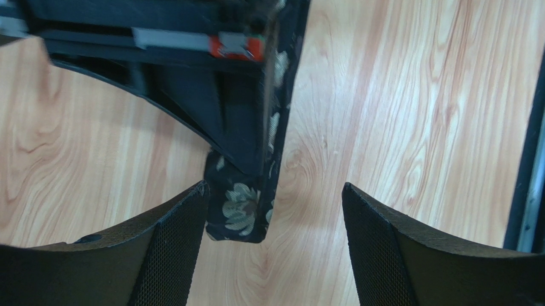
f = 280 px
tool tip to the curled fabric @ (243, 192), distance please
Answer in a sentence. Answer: It measures 3.2 cm.
